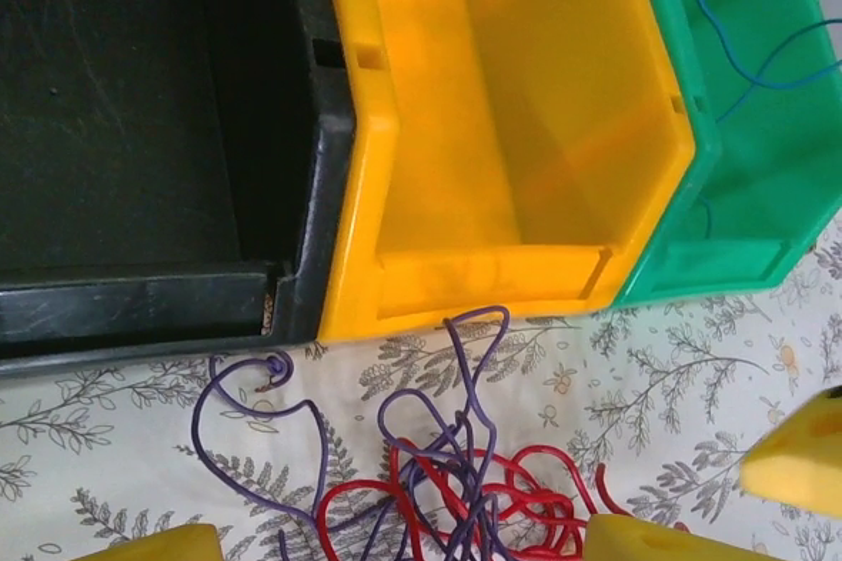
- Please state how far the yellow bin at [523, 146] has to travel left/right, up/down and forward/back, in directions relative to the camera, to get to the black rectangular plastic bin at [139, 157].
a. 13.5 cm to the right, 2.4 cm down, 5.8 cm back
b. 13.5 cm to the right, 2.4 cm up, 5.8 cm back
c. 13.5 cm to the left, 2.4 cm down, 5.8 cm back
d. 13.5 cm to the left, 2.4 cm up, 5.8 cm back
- c
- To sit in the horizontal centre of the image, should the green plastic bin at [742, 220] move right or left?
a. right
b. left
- b
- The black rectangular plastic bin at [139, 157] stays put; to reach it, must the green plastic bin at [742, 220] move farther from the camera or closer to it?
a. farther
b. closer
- b
